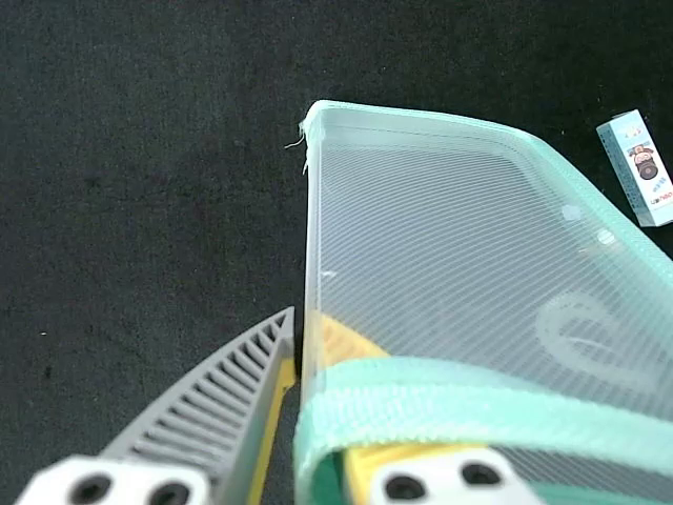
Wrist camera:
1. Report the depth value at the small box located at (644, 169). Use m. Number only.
0.247
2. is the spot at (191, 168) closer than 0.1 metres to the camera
no
